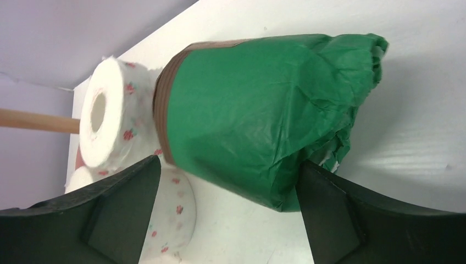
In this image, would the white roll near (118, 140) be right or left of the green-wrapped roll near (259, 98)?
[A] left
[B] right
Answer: [A]
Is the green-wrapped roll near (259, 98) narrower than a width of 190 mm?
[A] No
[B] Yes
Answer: [B]
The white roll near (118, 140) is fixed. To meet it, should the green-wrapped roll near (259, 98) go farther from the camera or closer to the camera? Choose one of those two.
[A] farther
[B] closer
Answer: [A]
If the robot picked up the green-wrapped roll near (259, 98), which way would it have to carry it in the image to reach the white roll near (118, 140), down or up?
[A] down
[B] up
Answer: [A]
